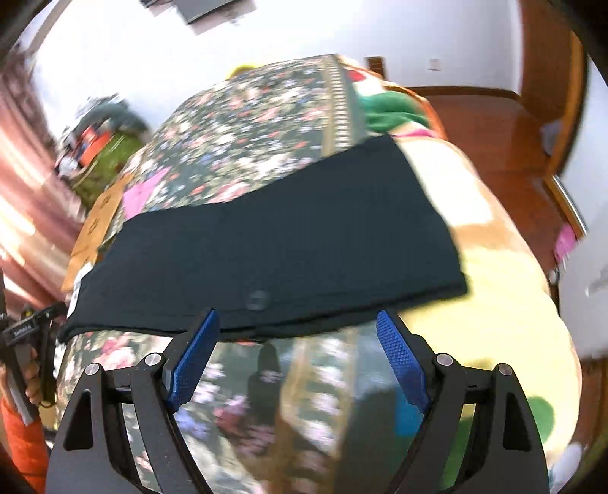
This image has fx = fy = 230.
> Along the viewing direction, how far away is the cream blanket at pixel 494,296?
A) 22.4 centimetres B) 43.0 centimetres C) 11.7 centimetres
C)
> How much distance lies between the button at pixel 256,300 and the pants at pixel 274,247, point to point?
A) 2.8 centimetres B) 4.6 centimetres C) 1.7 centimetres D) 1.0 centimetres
B)
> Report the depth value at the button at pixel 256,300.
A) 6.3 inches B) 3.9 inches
A)
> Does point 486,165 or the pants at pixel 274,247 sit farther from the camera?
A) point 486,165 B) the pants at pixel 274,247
A)
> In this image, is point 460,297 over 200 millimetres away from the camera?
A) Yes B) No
B)
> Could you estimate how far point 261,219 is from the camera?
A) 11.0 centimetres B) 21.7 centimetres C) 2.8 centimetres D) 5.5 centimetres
B)
